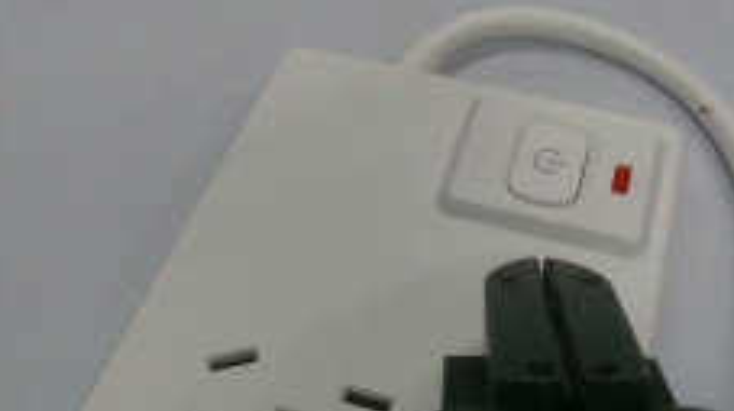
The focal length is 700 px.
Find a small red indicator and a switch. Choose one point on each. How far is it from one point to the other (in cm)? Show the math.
Small red indicator: pixel (622, 169), depth ≈ 13.2 cm
Switch: pixel (551, 147), depth ≈ 13.3 cm
Offset across the image ≈ 1.4 cm
Depth offset = 13.3 - 13.2 = 0.1 cm
Total distance = sqrt(offset across the image^2 + depth offset^2) = sqrt(1.4^2 + 0.1^2) = 1.4 cm
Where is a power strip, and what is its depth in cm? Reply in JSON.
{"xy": [405, 176], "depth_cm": 13.3}
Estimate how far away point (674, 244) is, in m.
0.155
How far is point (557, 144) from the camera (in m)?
0.134
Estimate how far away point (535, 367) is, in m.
0.081
